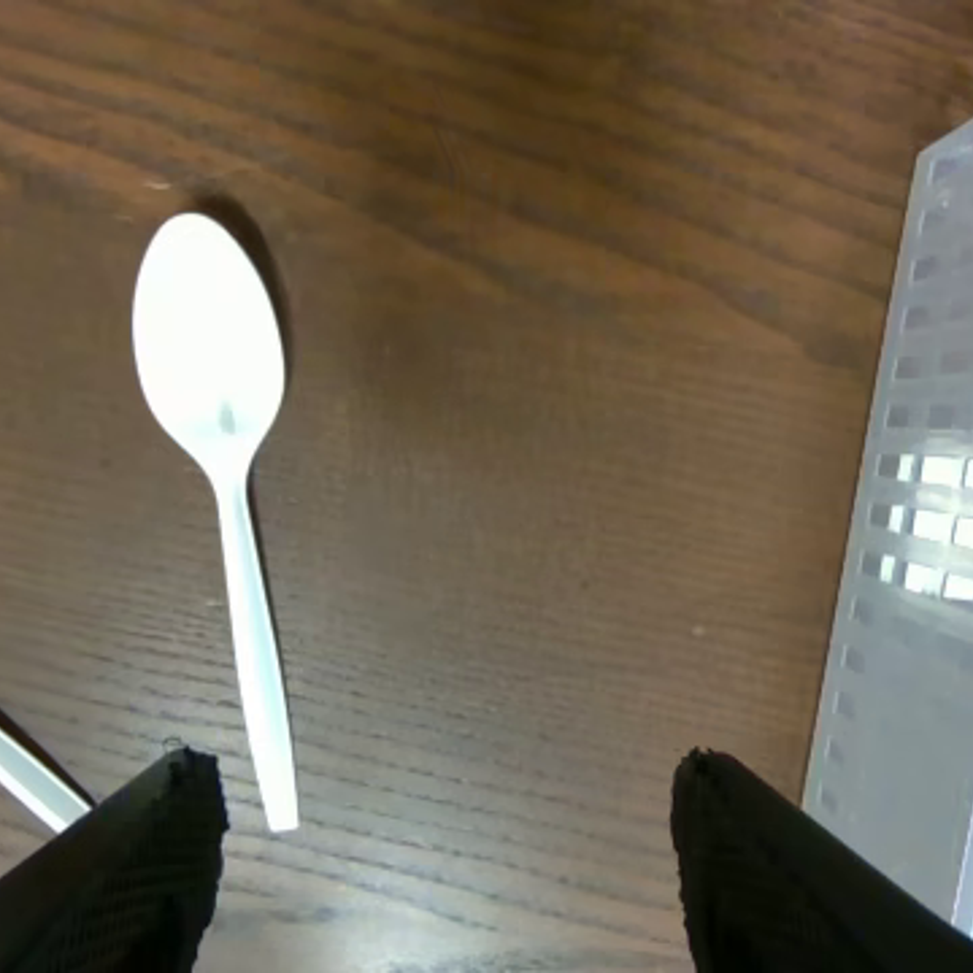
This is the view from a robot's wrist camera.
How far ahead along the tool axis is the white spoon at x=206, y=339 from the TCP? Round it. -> 15 cm
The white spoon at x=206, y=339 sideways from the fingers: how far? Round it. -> 6 cm to the left
